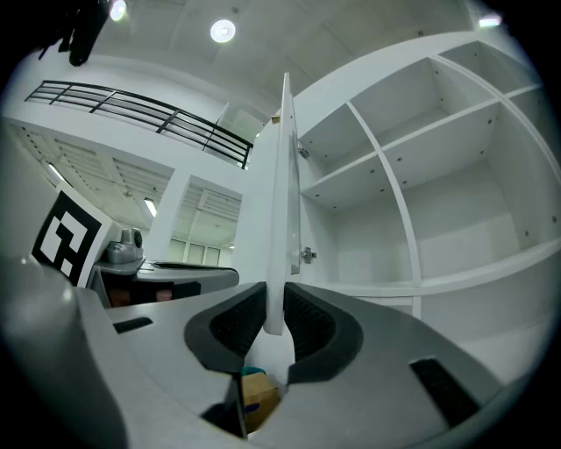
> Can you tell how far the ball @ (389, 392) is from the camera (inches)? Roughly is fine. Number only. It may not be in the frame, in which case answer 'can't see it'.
can't see it
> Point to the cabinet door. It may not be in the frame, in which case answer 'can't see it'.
(280, 219)
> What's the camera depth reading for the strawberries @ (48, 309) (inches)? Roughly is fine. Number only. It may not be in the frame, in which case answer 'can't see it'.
can't see it
